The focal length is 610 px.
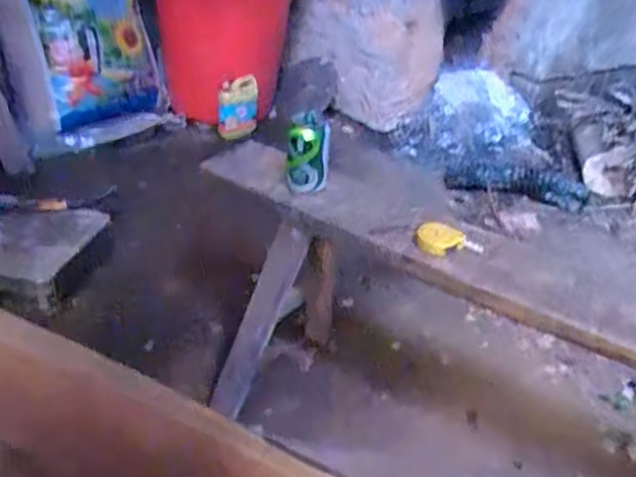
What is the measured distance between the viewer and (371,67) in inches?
93.86

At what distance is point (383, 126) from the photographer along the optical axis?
238.0 centimetres

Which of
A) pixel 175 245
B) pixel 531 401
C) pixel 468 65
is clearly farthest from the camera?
pixel 468 65

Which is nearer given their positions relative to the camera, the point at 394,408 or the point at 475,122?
the point at 394,408

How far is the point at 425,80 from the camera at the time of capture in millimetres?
2418

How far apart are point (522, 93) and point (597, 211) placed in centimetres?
87.3

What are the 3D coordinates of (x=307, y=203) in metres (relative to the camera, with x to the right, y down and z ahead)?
(-0.017, -0.057, 0.989)

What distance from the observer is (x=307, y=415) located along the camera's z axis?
1.316 m

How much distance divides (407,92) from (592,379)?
138.6cm

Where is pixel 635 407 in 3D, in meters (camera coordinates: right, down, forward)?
(0.646, 0.344, 1.239)

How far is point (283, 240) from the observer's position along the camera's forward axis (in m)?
1.000

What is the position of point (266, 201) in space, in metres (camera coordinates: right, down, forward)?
(-0.082, -0.059, 0.974)

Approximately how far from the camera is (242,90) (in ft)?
7.343

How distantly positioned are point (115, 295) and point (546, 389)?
89.0 centimetres

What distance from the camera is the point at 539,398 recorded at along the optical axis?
126.2cm

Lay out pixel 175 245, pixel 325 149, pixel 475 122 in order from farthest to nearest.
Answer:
pixel 475 122, pixel 175 245, pixel 325 149

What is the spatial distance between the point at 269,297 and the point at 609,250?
3.730ft

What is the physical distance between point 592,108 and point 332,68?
1.009 metres

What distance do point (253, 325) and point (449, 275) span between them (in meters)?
0.421

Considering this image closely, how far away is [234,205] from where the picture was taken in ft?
3.157

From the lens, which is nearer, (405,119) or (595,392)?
(595,392)

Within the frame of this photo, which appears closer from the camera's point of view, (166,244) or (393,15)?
(166,244)

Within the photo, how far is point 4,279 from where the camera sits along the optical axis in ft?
3.976
